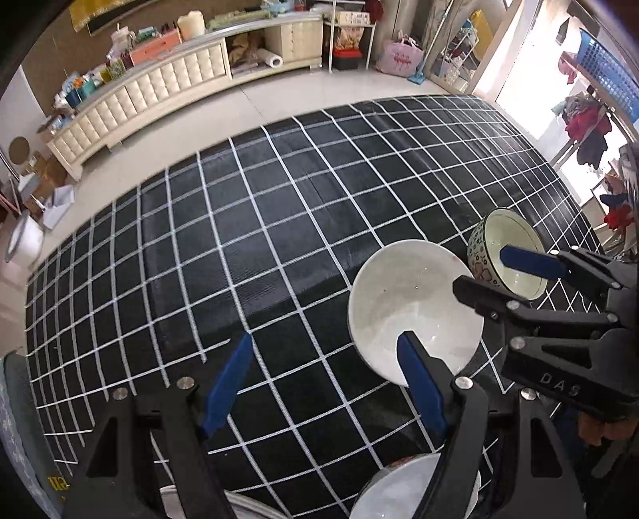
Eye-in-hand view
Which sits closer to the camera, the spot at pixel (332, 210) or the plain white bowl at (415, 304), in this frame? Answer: The plain white bowl at (415, 304).
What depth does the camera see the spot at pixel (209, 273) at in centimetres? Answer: 22.7 centimetres.
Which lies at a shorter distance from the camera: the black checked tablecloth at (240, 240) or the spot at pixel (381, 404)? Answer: The spot at pixel (381, 404).
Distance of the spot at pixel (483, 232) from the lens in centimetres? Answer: 19.6 centimetres.
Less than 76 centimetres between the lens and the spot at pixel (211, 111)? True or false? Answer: False.
